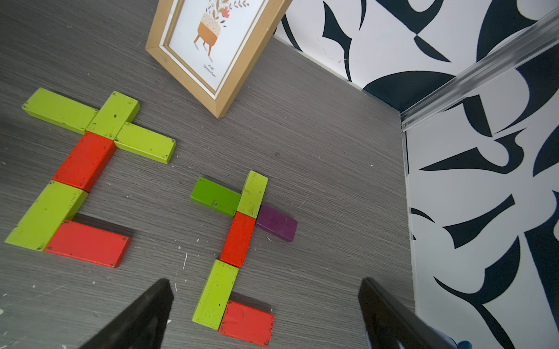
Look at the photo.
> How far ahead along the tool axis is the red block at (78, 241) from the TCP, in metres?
0.080 m
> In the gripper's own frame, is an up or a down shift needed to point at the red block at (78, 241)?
Down
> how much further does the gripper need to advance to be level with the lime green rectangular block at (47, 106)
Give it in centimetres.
16.6 cm
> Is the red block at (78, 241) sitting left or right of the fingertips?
Left
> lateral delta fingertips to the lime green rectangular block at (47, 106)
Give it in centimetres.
25.3 cm to the left
